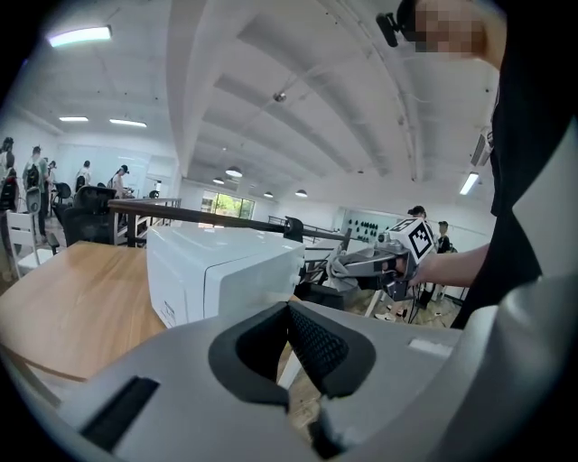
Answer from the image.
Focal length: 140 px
Prompt: Estimate the depth separation of the surface at (171, 164) relative to the surface at (244, 321).
Response: 11.1 feet, approximately.

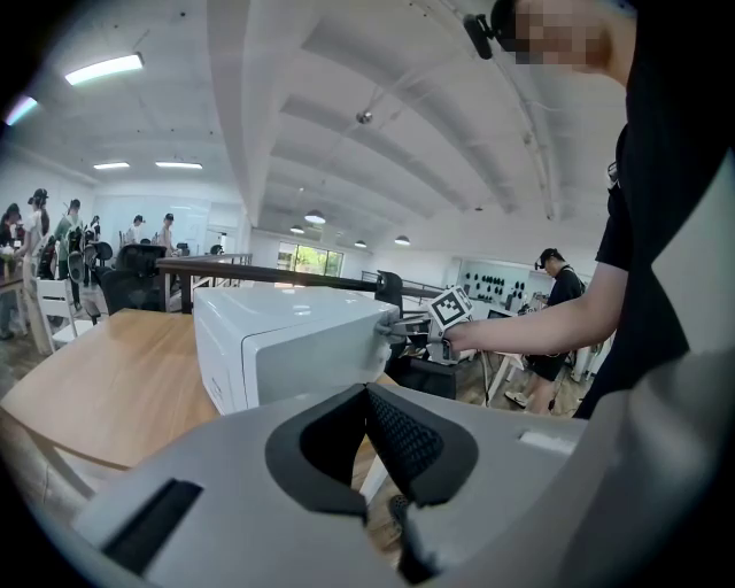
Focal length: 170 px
Prompt: Estimate the depth separation of the surface at (322, 194) relative to the surface at (363, 309).
Response: 13.8 feet, approximately.

